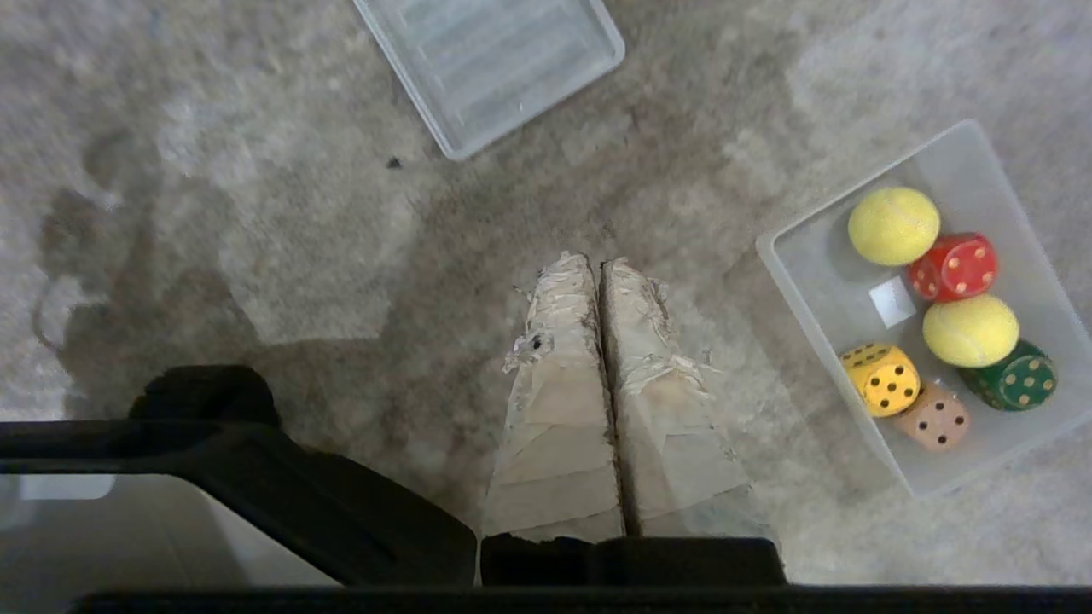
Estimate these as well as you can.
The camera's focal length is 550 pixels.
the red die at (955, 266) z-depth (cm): 43.5
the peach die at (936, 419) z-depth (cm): 45.5
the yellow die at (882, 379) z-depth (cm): 45.1
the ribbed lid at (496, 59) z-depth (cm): 47.4
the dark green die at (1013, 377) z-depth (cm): 44.4
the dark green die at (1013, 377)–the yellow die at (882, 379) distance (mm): 106
